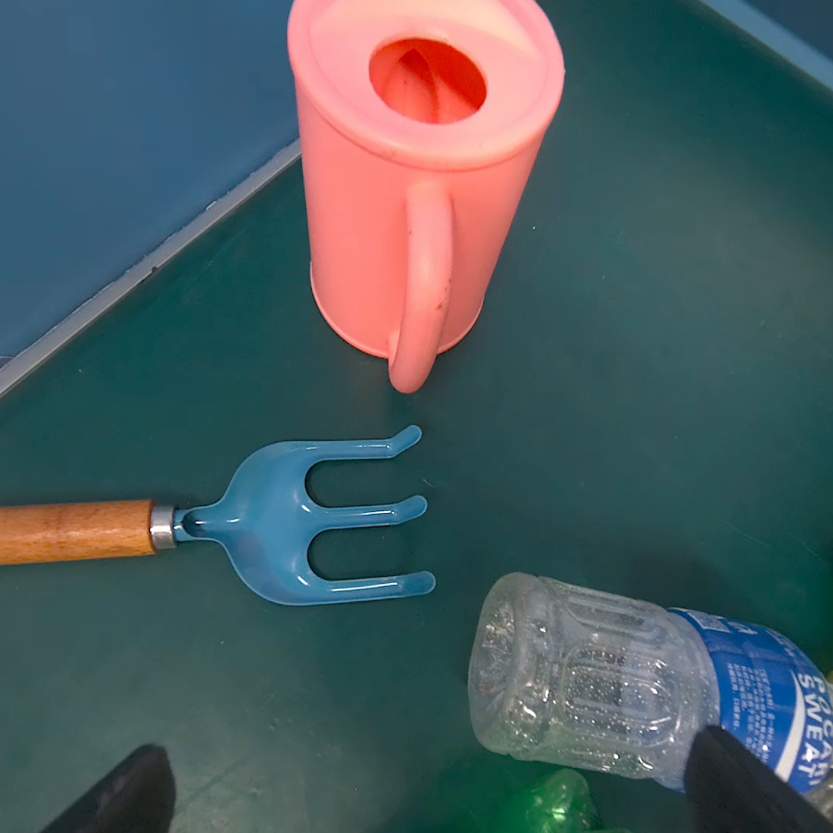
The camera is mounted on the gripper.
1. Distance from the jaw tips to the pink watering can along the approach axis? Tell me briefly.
Around 15.8 cm forward.
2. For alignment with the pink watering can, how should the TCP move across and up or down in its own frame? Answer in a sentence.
The offset is 0.4 cm to the right and 13.0 cm up.
